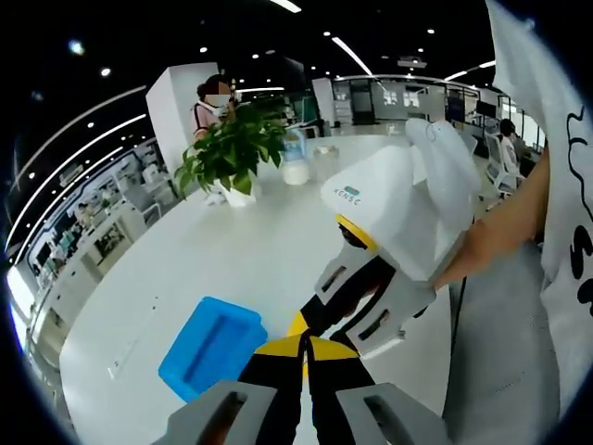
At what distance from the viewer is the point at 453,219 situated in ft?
0.23

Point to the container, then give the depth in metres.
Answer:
(212, 348), 0.263 metres

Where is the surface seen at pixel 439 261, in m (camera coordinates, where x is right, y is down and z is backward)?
(0.065, 0.011, -0.080)

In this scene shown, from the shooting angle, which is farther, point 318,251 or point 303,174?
point 303,174

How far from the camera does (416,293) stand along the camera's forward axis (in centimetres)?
11.0

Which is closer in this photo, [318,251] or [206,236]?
[318,251]

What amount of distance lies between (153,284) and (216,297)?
256 millimetres

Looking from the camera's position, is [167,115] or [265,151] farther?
[167,115]

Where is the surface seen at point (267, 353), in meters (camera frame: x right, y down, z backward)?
(-0.018, 0.053, -0.079)

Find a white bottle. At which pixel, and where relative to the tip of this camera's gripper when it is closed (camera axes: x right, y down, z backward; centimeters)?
(294,167), offset (-4.8, -30.9, -54.0)

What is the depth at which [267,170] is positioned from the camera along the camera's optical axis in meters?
0.95

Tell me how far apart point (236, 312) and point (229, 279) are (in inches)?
5.16

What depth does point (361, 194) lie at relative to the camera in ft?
0.28

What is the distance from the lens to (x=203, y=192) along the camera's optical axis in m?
0.91

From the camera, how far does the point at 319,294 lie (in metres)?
0.17

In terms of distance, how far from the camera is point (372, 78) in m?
3.62

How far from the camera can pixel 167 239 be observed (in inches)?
23.60

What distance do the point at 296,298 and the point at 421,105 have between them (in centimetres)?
568.4

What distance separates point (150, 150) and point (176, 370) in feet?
15.45

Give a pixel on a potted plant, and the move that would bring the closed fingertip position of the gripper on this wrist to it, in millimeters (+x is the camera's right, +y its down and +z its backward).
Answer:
(235, 149), offset (-201, -306, -365)
